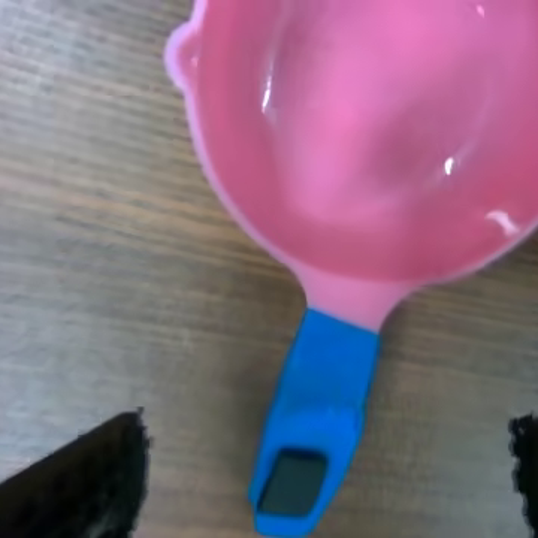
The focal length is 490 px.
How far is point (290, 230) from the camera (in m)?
0.106
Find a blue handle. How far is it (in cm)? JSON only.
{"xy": [313, 411], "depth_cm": 12.0}
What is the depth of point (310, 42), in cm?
10.7
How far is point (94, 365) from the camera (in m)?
0.132
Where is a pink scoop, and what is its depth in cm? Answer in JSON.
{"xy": [393, 136], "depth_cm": 11.3}
